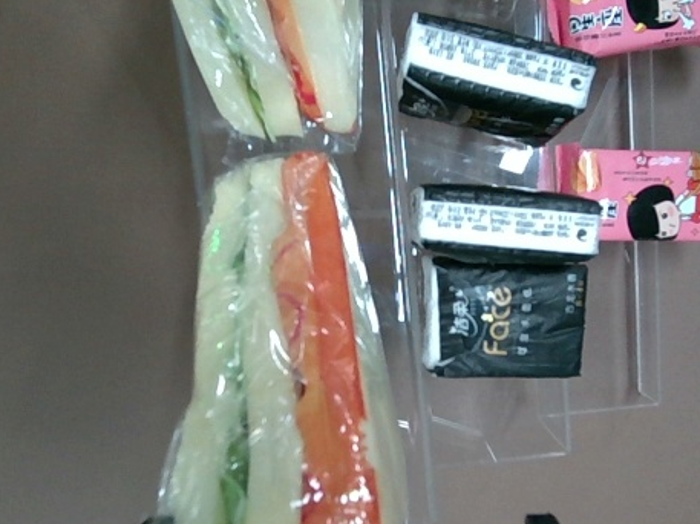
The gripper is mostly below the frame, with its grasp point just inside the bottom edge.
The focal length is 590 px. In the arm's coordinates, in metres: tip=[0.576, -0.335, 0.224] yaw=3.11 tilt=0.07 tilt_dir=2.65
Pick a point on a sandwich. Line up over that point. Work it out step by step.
Sandwich: at (282, 394)
Where the gripper would land: (357, 520)
Error right in the image ≈ -0.019 m
Error up in the image ≈ 0.033 m
Image right, in the arm's axes = (cos(yaw), sin(yaw)) = (cos(3.11), sin(3.11)) = (-1.000, 0.032)
Image up, in the arm's axes = (-sin(yaw), cos(yaw)) = (-0.032, -1.000)
Move = error right · image right + error up · image up = -0.019 · (-1.000, 0.032) + 0.033 · (-0.032, -1.000) = (0.018, -0.034) m
Target = tip + move = (0.576, -0.335) + (0.018, -0.034) = (0.594, -0.369) m
Length of the move = √(0.018² + (-0.034)²) = 0.038 m
Lined up already (within 0.02 m)? 0.038 ≥ 0.02, so no
